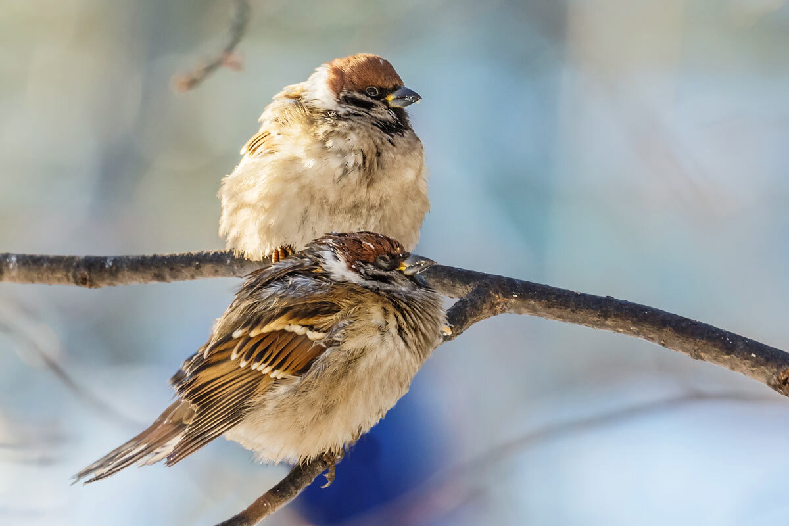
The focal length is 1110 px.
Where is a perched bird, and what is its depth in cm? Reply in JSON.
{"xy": [299, 358], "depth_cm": 33.6}
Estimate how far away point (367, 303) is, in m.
0.338
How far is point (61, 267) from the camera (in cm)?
41.2
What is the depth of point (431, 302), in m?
0.342
